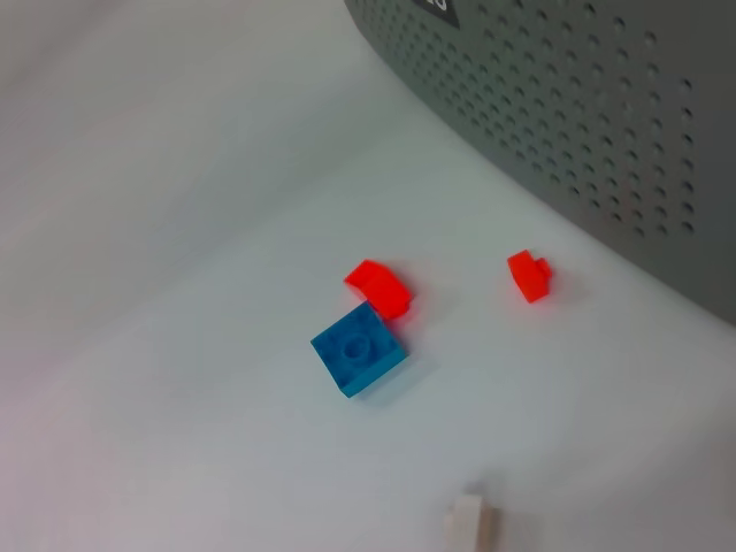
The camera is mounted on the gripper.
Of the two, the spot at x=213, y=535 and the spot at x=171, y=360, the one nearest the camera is the spot at x=213, y=535.
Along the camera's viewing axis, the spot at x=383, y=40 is 14.4 inches out.
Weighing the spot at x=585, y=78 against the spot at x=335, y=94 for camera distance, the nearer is the spot at x=585, y=78.
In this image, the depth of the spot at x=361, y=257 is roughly 13.6 inches.
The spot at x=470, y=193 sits 13.4 inches from the camera.
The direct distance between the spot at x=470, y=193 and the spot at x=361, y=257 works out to 2.4 inches.
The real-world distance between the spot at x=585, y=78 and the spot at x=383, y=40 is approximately 7.0 inches.
